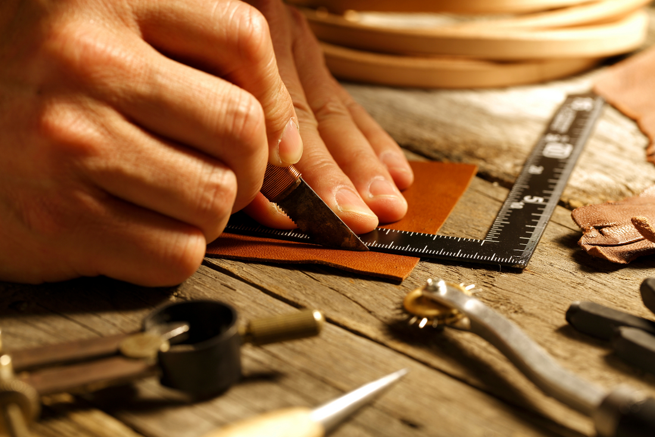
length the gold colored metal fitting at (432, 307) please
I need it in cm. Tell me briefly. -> I'd guess 2 centimeters.
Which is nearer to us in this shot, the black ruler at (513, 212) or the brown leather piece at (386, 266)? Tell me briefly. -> The closer one is the brown leather piece.
